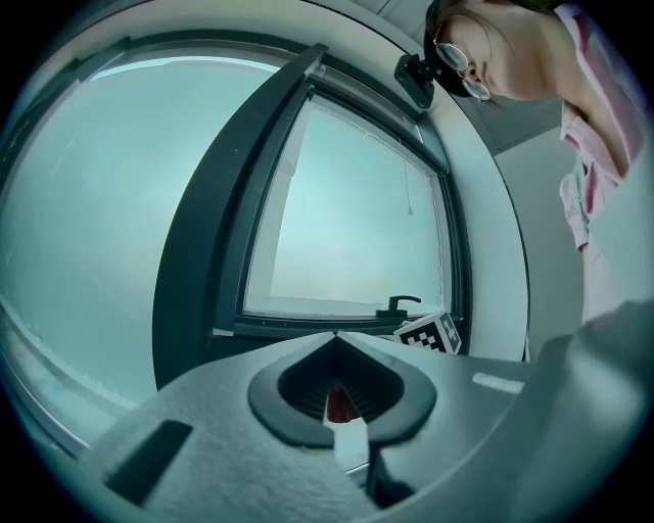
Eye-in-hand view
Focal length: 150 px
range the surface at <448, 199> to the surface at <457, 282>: 42.3 centimetres
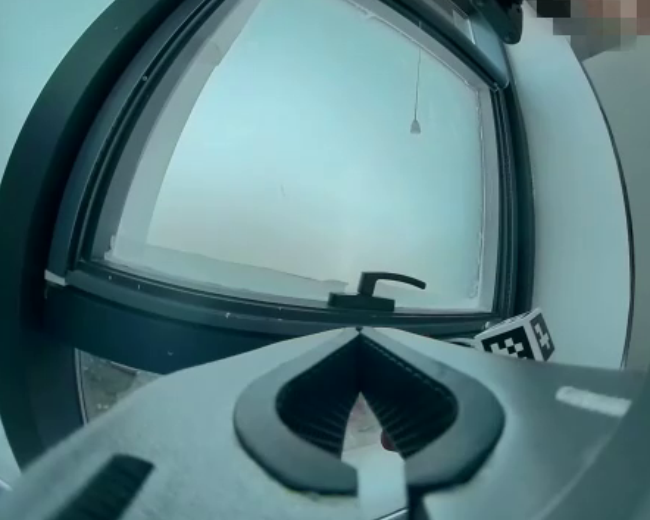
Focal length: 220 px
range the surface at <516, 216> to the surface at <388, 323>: 47.4 centimetres
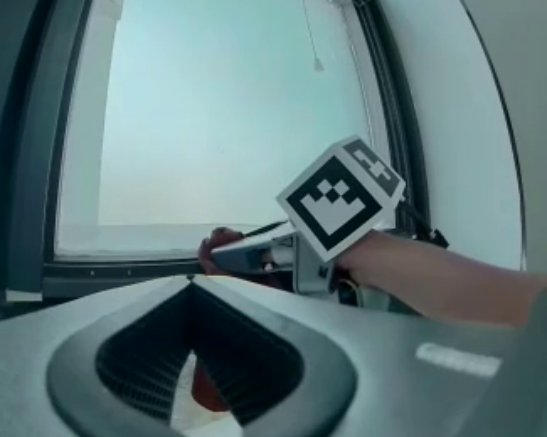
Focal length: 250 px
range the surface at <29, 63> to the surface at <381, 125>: 81.8 centimetres
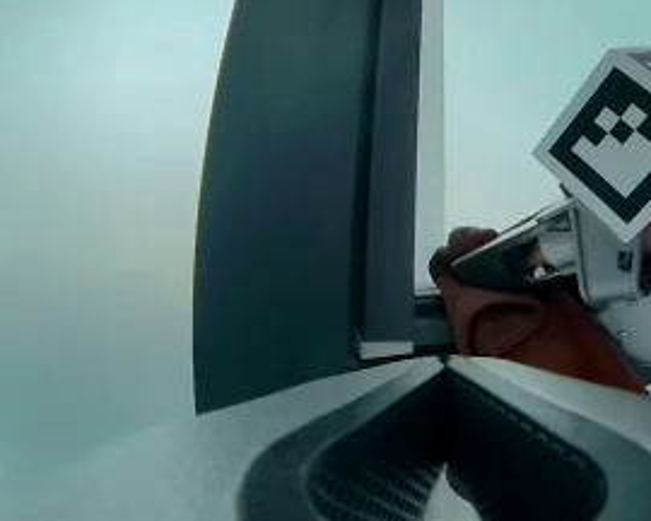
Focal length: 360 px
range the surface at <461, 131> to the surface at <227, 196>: 22.8 centimetres
